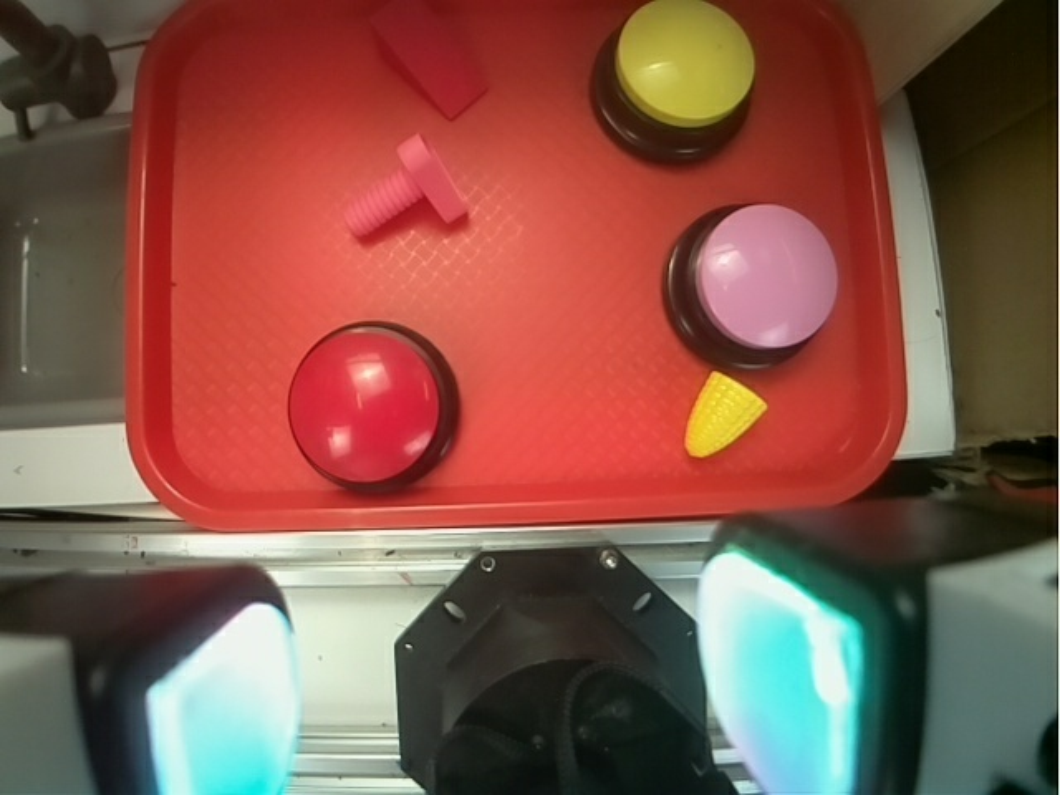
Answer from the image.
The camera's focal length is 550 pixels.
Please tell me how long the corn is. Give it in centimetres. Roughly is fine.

4 centimetres

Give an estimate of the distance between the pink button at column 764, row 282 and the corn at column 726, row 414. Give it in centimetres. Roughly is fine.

7 centimetres

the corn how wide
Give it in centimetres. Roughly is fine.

3 centimetres

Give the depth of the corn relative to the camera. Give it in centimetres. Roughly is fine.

27 centimetres

